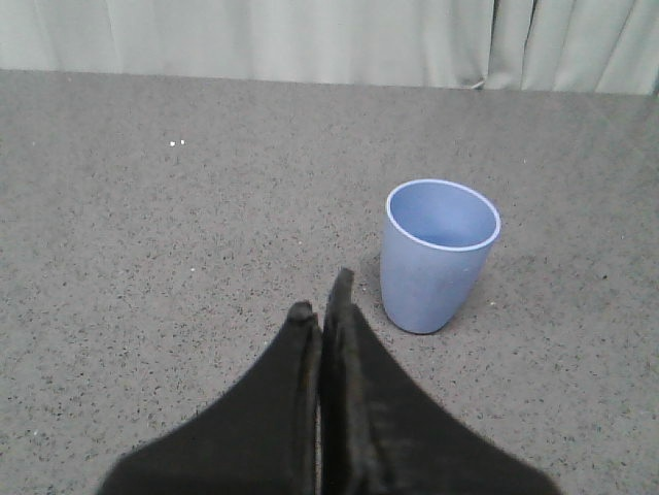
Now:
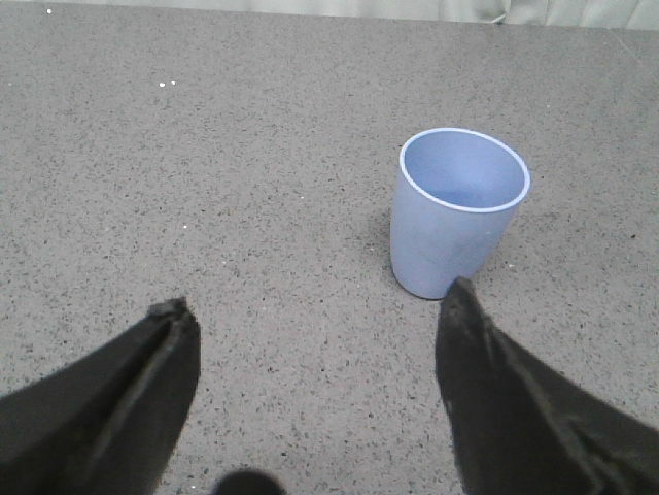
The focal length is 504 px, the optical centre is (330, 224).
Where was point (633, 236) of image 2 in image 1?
[605, 277]
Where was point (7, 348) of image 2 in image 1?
[28, 379]
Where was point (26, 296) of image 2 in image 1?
[46, 333]
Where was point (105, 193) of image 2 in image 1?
[120, 240]
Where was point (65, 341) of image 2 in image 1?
[82, 374]
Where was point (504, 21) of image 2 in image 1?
[483, 86]
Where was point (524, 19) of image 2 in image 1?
[501, 84]
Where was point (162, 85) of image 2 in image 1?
[172, 144]
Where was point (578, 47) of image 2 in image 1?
[551, 109]
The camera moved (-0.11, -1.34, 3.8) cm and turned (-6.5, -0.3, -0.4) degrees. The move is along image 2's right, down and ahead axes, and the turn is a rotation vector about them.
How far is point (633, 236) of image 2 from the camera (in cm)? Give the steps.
Match in image 1: (605, 277)
Lens distortion: small
Without the rotation = (605, 277) rotated by (6.5, 0.3, 0.4) degrees = (607, 222)
Shift in x = 607 - 633 = -26 px
Pixels from centre = 607 - 330 = 277 px
Depth = (focal length · move right - pixels from centre · move ahead) / shift = (504 · (-0.11) - 277 · 3.8) / (-26) = (-55.44 - 1052.6) / (-26) = -1108.04 / (-26) = 42.6 cm
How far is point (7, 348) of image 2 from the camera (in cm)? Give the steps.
Match in image 1: (28, 379)
Lens distortion: small
Without the rotation = (28, 379) rotated by (6.5, 0.3, 0.4) degrees = (39, 316)
Shift in x = 39 - 7 = 32 px
Pixels from centre = 39 - 330 = -291 px
Depth = (focal length · move right - pixels from centre · move ahead) / shift = (504 · (-0.11) - (-291) · 3.8) / 32 = (-55.44 - (-1105.8)) / 32 = 1050.36 / 32 = 32.8 cm
